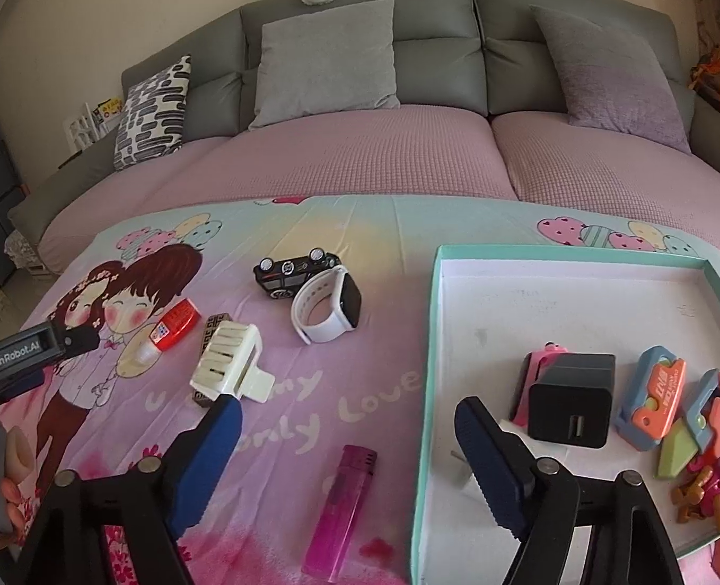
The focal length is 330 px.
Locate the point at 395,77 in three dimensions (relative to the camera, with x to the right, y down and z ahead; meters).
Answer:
(0.103, -0.588, 0.748)

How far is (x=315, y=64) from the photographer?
68.8cm

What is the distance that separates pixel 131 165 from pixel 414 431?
1.306 m

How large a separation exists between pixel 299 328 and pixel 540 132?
2.053 feet

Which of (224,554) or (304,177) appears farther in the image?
(304,177)

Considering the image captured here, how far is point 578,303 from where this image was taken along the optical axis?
0.214 m

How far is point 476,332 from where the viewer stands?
0.217 metres

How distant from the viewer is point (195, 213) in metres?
0.446

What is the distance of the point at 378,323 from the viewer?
9.55 inches

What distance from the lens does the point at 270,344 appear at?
24.5 centimetres

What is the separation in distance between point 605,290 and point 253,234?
364 mm

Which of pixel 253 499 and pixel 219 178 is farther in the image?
pixel 219 178

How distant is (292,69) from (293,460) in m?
0.881

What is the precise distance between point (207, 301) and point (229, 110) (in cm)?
97.1

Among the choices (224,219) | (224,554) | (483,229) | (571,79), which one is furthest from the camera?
(571,79)

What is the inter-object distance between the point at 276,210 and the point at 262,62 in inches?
27.32

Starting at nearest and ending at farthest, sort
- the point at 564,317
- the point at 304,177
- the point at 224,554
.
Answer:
the point at 224,554
the point at 564,317
the point at 304,177

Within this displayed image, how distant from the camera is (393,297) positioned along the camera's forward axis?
25.8cm

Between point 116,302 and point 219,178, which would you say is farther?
point 219,178

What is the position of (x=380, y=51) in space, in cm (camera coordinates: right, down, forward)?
(6.2, -62.5, 67.5)

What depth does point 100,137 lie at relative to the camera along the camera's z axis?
1248 mm

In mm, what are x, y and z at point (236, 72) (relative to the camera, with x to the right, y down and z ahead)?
(-430, -799, 917)

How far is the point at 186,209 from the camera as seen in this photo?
477 mm
